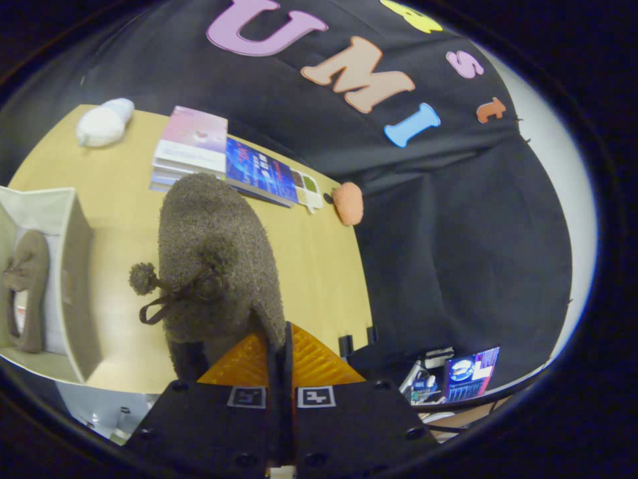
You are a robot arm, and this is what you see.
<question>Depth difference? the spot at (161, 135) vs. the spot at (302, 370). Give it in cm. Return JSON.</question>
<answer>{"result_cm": 34}</answer>
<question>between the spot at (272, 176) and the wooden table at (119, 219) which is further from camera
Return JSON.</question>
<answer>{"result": "spot at (272, 176)"}</answer>
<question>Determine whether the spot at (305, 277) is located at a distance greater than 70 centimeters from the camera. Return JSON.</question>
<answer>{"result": false}</answer>
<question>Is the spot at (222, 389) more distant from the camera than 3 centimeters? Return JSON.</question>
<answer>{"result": true}</answer>
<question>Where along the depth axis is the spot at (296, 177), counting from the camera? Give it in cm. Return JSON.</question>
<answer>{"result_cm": 74}</answer>
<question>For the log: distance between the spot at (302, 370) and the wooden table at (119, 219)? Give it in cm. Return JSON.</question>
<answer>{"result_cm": 42}</answer>
